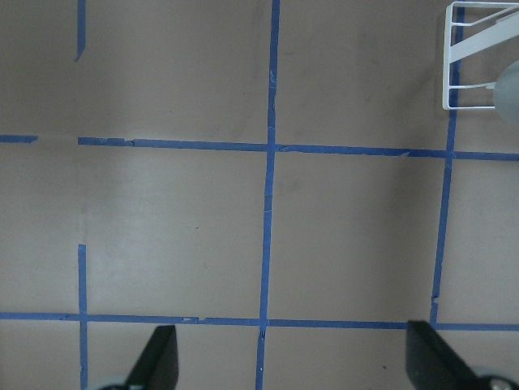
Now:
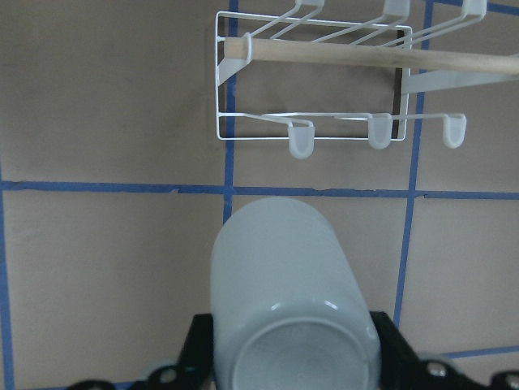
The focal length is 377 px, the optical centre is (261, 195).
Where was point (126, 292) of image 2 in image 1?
[360, 240]
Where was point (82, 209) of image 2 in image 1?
[331, 168]
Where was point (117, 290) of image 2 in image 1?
[353, 238]
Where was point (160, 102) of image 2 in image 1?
[398, 79]
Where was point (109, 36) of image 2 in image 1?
[363, 28]
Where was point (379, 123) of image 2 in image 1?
out of view
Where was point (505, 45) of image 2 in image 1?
out of view
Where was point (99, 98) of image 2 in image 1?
[351, 77]
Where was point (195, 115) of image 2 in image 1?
[426, 89]
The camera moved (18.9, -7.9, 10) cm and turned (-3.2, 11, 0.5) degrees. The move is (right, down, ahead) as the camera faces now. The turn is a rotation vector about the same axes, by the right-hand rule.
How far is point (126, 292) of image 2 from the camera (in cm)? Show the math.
In image 1: (360, 240)
Lens distortion: small
Corrected for the turn = (360, 240) rotated by (3.2, -11, -0.5) degrees = (285, 217)
Parallax in x = 285 - 126 = 159 px
Pixels from centre = 285 - 261 = 24 px
Depth = (focal length * move right - pixels from centre * move ahead) / parallax = (377 * 18.9 - 24 * 10) / 159 = (7125.3 - 240) / 159 = 6885.3 / 159 = 43.3 cm
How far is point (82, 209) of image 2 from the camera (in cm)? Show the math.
In image 1: (331, 168)
Lens distortion: small
Corrected for the turn = (331, 168) rotated by (3.2, -11, -0.5) degrees = (258, 147)
Parallax in x = 258 - 82 = 176 px
Pixels from centre = 258 - 261 = -3 px
Depth = (focal length * move right - pixels from centre * move ahead) / parallax = (377 * 18.9 - (-3) * 10) / 176 = (7125.3 - (-30)) / 176 = 7155.3 / 176 = 40.7 cm
